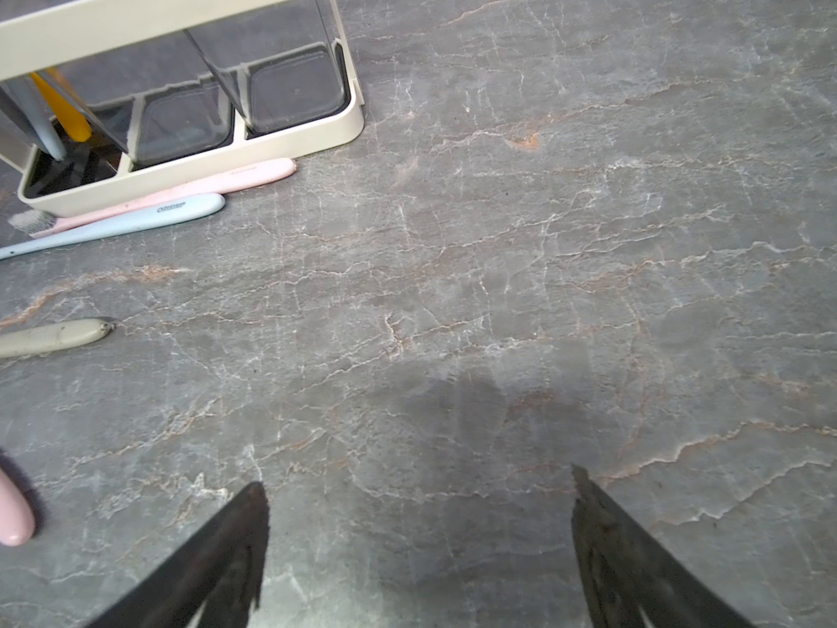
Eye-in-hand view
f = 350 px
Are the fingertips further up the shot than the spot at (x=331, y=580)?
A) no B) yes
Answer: B
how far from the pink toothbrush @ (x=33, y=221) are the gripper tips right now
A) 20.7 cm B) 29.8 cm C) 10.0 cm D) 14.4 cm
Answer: B
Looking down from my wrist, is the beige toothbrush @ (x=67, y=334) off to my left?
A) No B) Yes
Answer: B
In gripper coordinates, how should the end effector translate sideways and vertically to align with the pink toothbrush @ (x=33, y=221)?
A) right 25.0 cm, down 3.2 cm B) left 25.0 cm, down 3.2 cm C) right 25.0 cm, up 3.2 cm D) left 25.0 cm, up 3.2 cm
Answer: D
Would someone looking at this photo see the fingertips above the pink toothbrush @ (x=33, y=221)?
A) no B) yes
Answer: A
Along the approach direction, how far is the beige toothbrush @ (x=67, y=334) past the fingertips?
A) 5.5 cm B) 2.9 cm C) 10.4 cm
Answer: C
